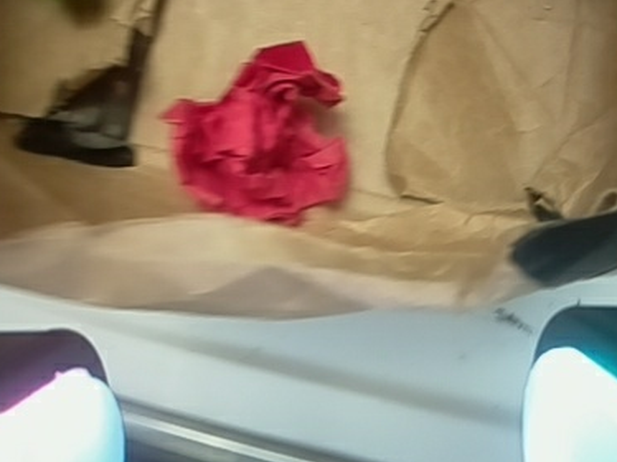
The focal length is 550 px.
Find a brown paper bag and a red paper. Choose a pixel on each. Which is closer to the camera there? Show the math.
Brown paper bag: pixel (533, 40), depth ~ 19.4 cm
Red paper: pixel (254, 157), depth ~ 16.5 cm
Compare the depths: 16.5 < 19.4
Closer: red paper
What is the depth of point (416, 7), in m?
0.204
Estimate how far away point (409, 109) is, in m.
0.192
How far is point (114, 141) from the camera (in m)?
0.209
